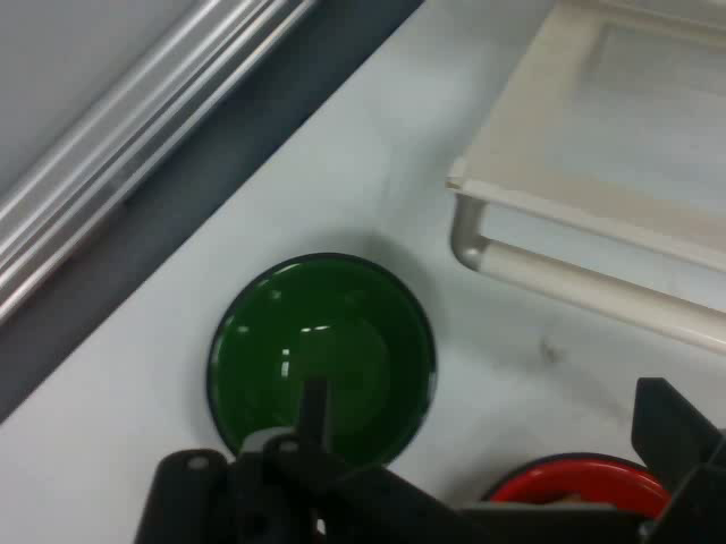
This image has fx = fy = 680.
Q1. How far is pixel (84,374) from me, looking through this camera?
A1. It's 0.541 metres away.

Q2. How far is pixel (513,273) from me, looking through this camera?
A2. It's 0.375 metres away.

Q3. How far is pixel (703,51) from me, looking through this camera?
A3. It's 0.527 metres away.

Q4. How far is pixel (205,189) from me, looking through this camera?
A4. It's 0.583 metres away.

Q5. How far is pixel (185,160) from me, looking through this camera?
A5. It's 0.571 metres away.

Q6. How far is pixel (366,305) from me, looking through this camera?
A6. It's 0.482 metres away.

